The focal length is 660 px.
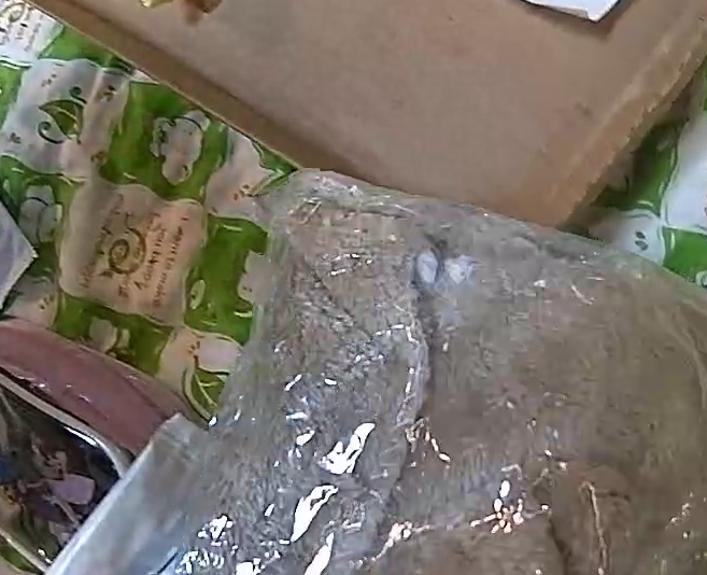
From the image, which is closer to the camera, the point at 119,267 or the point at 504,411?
the point at 504,411

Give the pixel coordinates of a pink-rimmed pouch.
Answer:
[40,430]

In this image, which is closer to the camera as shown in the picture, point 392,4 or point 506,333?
point 506,333

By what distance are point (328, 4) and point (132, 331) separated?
0.141 meters

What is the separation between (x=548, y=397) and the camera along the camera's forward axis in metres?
0.098

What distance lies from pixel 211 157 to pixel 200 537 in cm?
16.1

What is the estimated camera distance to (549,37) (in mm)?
220

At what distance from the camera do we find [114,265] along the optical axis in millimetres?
238

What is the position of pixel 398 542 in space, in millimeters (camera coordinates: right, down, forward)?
(7, 37, 93)

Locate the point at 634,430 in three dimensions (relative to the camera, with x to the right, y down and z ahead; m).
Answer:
(0.044, 0.021, 0.095)

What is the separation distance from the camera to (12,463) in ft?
0.699

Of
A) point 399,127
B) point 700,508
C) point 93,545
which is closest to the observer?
point 700,508

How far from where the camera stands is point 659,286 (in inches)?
4.41

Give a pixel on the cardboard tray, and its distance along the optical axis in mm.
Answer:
[427,42], 228 mm

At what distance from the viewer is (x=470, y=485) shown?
93 mm

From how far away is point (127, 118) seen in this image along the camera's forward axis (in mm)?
245

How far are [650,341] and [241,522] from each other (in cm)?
7.6

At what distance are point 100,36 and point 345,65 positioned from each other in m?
0.102

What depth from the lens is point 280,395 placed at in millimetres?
116
